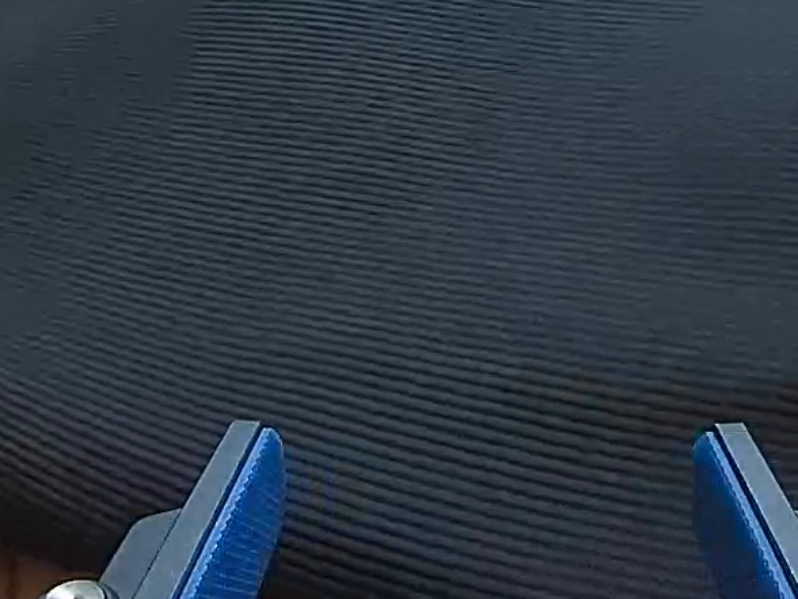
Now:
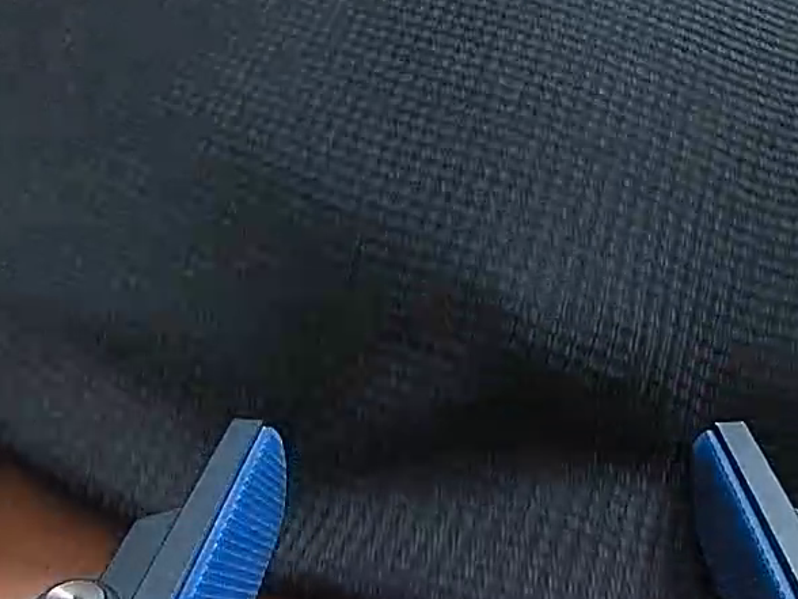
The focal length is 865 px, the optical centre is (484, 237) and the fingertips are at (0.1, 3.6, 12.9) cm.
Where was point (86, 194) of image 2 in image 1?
[88, 316]
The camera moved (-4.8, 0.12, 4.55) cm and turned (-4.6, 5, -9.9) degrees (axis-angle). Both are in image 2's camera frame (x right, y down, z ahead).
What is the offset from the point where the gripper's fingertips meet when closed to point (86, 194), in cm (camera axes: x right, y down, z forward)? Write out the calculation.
In image 1: (88, 316)
Lens distortion: too large to triangulate
Depth by eye ≈ 14.7 cm
Right of the camera ≈ -7.3 cm
Down from the camera ≈ -0.8 cm
From the fingertips = (right, down, depth) − fingertips = (-7.3, -0.8, 14.7) − (0.1, 3.6, 12.9) = (-7.4, -4.4, 1.8) cm
Would closing now pinch that exact spot? no
